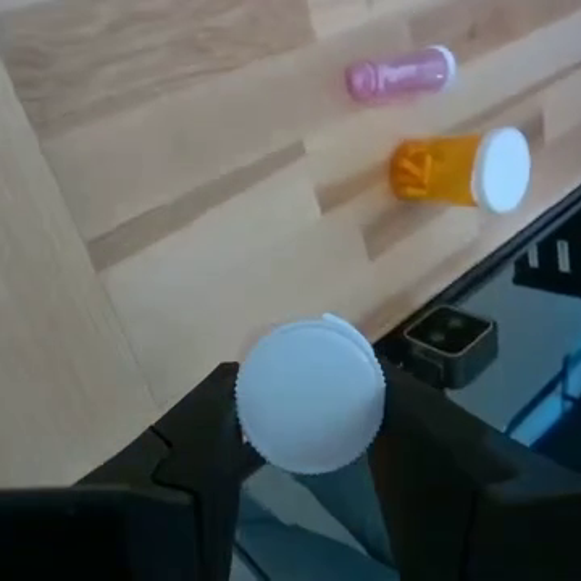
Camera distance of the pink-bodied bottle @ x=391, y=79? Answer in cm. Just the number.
29.6

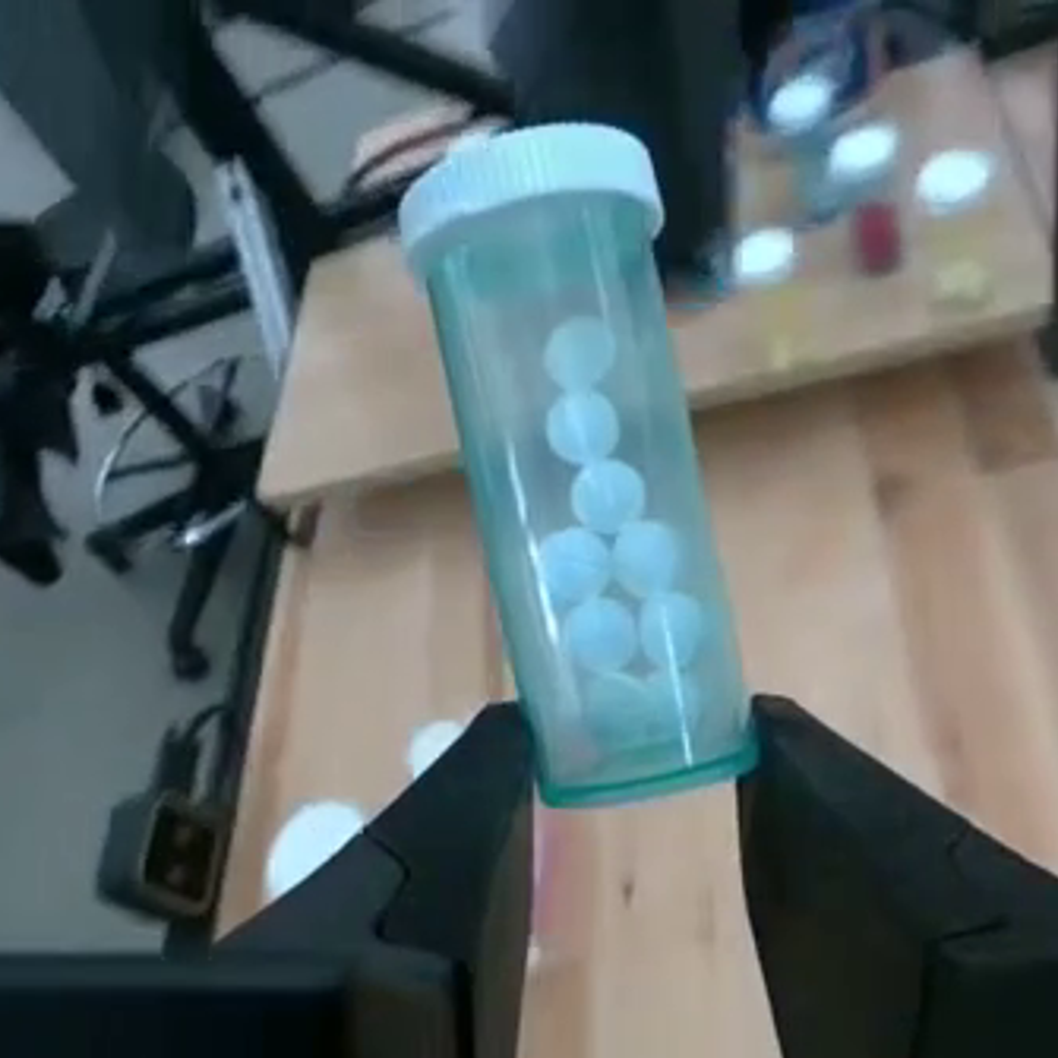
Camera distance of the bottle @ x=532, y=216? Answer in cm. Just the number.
9.6

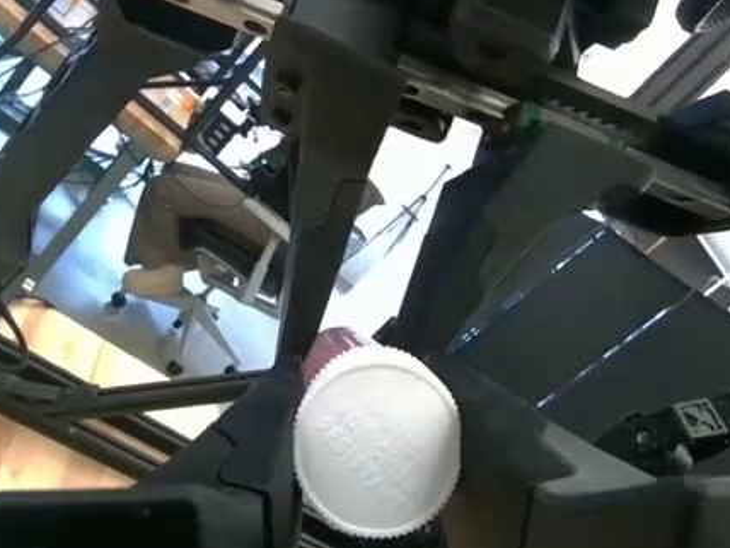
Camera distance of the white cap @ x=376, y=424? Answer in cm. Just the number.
7.4

